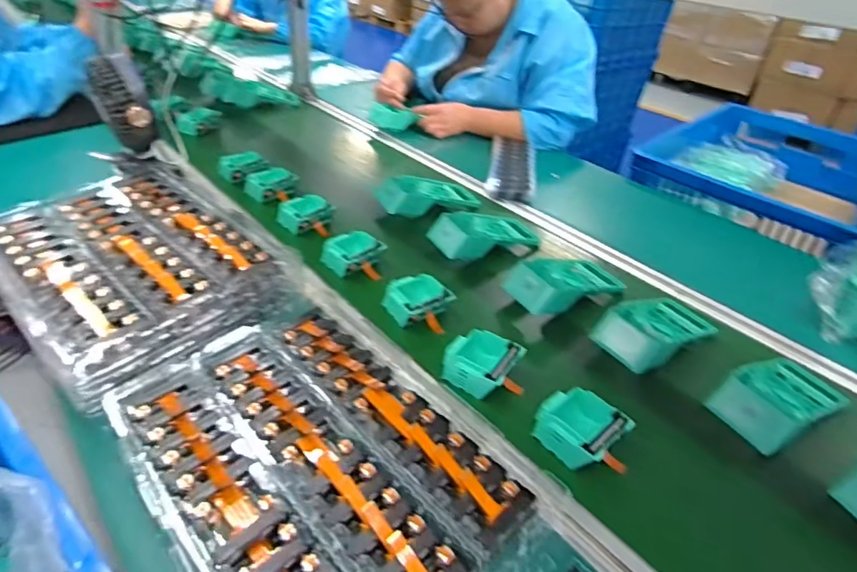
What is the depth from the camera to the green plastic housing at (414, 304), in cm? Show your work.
Opposite edges: (387, 313), (442, 284)
Physical span parallel to the image plane: about 8.7 cm
Apparent span = sqrt((442 - 387)^2 + (313 - 284)^2) = 62 px
Focal length: about 520 px
Depth = focal length * physical span / apparent span = 520 * 8.7 / 62 = 73.0 cm
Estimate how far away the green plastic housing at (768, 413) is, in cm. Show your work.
Opposite edges: (705, 405), (848, 401)
Physical span parallel to the image plane: about 16.9 cm
Apparent span = sqrt((848 - 705)^2 + (405 - 401)^2) = 143 px
Depth = focal length * physical span / apparent span = 520 * 16.9 / 143 = 61.5 cm
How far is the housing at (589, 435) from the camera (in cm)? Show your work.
Opposite edges: (532, 429), (633, 429)
Physical span parallel to the image plane: about 10.8 cm
Apparent span = 633 - 532 = 101 px
Depth = focal length * physical span / apparent span = 520 * 10.8 / 101 = 55.6 cm
